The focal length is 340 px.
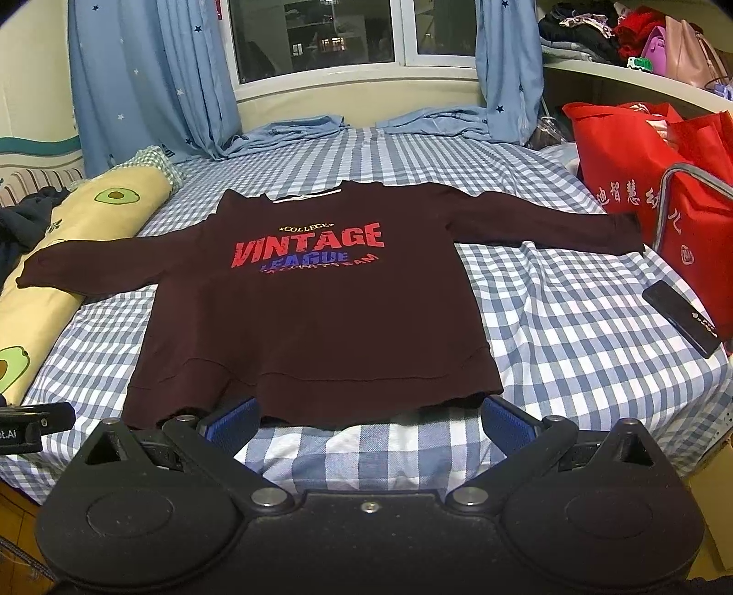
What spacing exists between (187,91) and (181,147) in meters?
0.342

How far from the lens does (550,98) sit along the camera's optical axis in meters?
1.145

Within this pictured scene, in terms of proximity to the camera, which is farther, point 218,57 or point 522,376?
point 218,57

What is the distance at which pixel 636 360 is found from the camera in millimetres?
346

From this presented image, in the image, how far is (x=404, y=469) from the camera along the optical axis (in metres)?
0.301

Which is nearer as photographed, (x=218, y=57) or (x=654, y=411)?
(x=654, y=411)

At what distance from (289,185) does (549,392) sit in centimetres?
82.8

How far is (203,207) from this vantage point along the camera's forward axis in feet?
2.839

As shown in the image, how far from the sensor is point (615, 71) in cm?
66.0

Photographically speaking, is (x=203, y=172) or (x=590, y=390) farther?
(x=203, y=172)

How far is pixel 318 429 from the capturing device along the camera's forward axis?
0.325 meters

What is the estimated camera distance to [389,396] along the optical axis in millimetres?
342

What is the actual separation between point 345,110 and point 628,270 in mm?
1377

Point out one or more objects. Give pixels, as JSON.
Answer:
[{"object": "black phone", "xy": [682, 315]}]

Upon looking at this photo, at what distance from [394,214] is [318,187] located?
29.1 cm

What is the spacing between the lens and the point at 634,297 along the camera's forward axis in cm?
43.8

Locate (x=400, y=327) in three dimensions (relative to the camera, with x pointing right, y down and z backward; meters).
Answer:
(0.035, 0.015, -0.414)

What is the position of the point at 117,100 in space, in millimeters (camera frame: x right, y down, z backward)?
(-1266, -1070, -1090)
